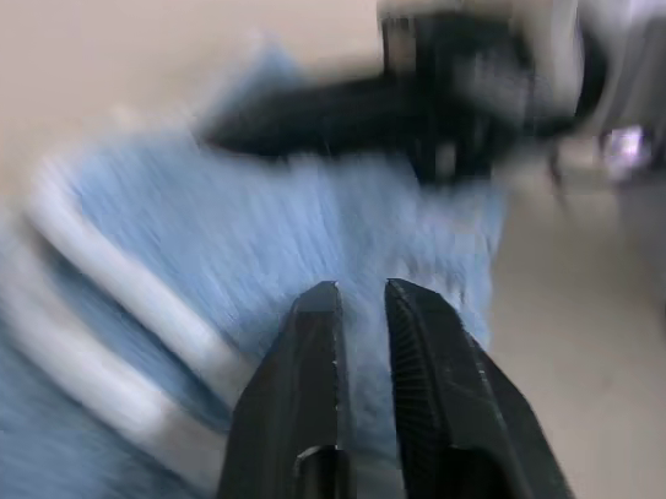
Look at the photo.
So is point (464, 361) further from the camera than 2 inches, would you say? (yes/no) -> Yes
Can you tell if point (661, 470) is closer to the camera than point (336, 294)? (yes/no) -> No
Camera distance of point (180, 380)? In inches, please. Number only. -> 3.4
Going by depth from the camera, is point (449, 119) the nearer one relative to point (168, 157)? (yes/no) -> No
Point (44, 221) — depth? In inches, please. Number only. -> 3.6
